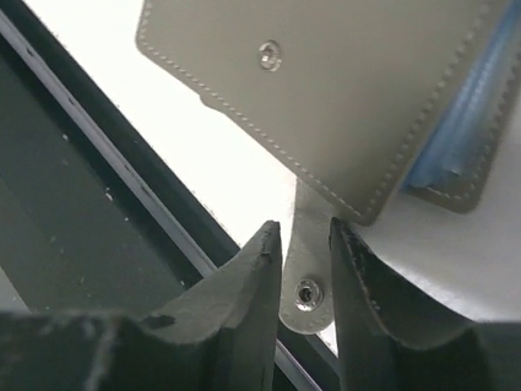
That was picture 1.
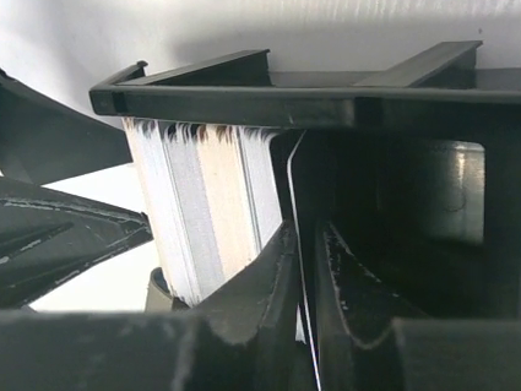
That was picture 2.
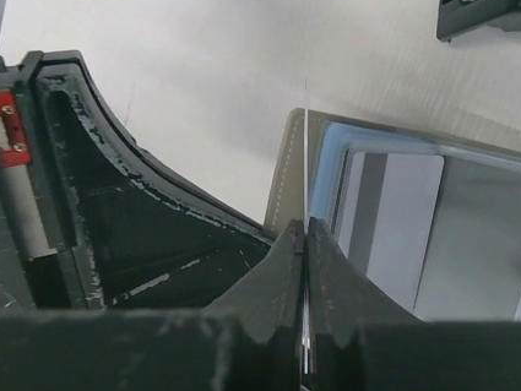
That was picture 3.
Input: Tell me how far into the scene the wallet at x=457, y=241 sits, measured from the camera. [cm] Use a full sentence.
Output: The depth at the wallet at x=457, y=241 is 24.9 centimeters.
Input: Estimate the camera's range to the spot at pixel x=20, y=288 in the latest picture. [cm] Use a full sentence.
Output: The z-distance from the camera to the spot at pixel x=20, y=288 in the latest picture is 15.2 centimeters.
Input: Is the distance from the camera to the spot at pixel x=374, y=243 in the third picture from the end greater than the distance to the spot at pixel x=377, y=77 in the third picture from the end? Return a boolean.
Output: true
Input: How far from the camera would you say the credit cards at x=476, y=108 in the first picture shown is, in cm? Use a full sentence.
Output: The credit cards at x=476, y=108 in the first picture shown is at a depth of 11.5 centimeters.
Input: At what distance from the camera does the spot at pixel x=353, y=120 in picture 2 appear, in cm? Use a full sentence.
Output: The estimated depth of the spot at pixel x=353, y=120 in picture 2 from the camera is 11.0 centimeters.
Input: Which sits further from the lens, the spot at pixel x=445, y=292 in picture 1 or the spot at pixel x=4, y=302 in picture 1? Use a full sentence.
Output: Of the spot at pixel x=4, y=302 in picture 1 and the spot at pixel x=445, y=292 in picture 1, the one sitting further away is the spot at pixel x=4, y=302 in picture 1.
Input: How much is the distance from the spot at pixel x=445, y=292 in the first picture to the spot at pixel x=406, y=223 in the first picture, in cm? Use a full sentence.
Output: The spot at pixel x=406, y=223 in the first picture lies at a distance from the spot at pixel x=445, y=292 in the first picture of about 2.3 centimeters.
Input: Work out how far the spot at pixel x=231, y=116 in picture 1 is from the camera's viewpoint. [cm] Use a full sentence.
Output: The depth of the spot at pixel x=231, y=116 in picture 1 is 15.8 centimeters.
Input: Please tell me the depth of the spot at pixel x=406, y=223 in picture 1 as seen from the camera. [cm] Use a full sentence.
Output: Seen from the camera, the spot at pixel x=406, y=223 in picture 1 lies at a depth of 13.7 centimeters.
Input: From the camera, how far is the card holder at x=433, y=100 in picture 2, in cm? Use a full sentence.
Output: From where the picture was taken, the card holder at x=433, y=100 in picture 2 is about 9.6 centimeters away.
